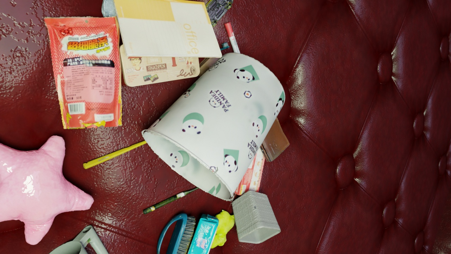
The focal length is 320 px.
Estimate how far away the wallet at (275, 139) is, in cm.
93.9
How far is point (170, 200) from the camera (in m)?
0.786
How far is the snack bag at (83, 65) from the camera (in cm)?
60.5
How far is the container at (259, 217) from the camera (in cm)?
88.5
